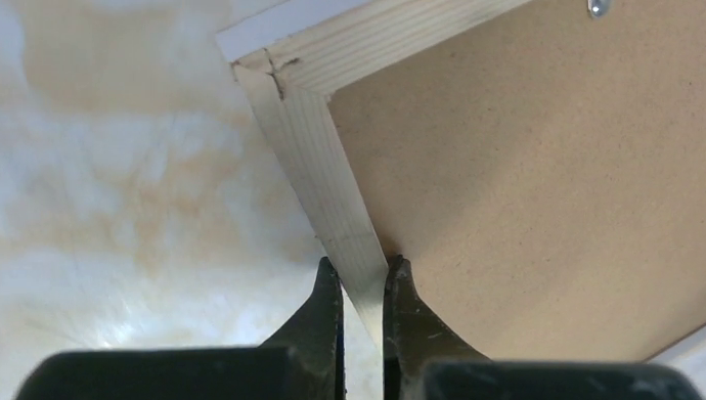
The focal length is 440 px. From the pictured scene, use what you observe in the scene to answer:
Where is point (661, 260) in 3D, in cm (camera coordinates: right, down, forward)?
(15.8, 3.1, 21.8)

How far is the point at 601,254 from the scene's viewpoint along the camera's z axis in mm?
195

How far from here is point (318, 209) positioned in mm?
134

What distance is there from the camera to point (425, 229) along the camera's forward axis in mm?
151

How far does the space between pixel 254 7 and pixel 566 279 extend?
0.566 ft

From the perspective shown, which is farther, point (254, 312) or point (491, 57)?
point (254, 312)

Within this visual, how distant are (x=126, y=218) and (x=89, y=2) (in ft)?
0.17

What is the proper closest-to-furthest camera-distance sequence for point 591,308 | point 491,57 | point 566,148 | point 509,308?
point 491,57 < point 566,148 < point 509,308 < point 591,308

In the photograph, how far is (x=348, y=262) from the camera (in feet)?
0.48

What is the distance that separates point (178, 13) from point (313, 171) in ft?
0.17

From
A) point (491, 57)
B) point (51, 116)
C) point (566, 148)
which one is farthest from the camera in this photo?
point (566, 148)

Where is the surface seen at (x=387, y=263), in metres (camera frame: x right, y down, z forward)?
(0.012, 0.022, 0.154)

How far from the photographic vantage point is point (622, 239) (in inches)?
7.66

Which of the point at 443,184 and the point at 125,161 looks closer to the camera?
the point at 125,161

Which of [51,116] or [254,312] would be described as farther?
[254,312]

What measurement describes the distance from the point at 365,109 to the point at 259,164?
1.28 inches

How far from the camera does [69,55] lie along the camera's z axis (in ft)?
0.30

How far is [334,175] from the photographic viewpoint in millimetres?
129

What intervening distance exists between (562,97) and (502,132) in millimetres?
22

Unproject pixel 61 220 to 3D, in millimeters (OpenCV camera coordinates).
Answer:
(-71, 5, 110)

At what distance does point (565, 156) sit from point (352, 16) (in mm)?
92

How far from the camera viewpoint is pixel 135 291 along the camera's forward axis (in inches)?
5.11

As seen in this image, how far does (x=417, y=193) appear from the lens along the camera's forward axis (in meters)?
0.14
